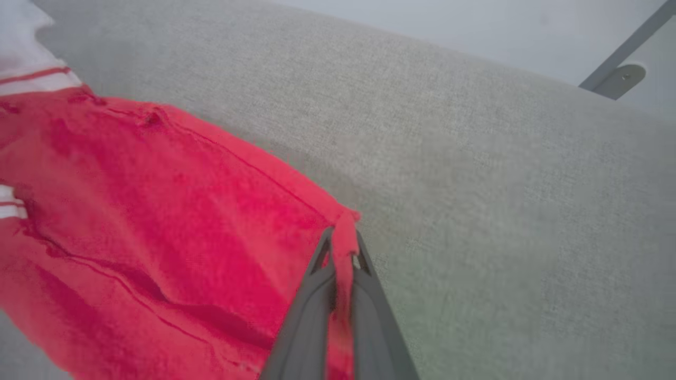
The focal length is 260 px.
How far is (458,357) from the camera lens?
15.4 centimetres

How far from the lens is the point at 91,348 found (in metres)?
0.147

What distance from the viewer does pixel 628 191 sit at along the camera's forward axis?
7.59 inches

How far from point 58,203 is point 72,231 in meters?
0.025

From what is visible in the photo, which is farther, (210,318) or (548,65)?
(548,65)

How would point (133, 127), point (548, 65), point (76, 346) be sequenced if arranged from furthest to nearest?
1. point (548, 65)
2. point (133, 127)
3. point (76, 346)

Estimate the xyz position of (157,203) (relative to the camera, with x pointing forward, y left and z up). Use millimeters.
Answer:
(183, 126, -9)

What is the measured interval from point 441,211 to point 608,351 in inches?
5.22

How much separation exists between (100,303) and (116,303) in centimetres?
1.2

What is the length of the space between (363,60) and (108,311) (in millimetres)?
267

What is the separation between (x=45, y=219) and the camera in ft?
0.584

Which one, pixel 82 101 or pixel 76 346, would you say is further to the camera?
pixel 82 101

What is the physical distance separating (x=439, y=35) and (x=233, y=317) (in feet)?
1.450

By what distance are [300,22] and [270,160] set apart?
0.172 meters

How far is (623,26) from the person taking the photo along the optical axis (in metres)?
0.287

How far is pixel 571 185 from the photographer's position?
0.630ft

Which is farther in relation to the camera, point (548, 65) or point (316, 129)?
point (548, 65)

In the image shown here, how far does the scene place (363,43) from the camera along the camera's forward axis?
9.78 inches

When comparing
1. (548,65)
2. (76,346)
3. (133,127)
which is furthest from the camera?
(548,65)

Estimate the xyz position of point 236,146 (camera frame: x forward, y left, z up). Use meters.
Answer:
(0.181, 0.069, 0.030)

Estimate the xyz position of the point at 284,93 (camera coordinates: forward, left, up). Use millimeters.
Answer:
(219, 44, 81)

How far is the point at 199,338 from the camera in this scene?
14.7 cm

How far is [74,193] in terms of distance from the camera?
182mm
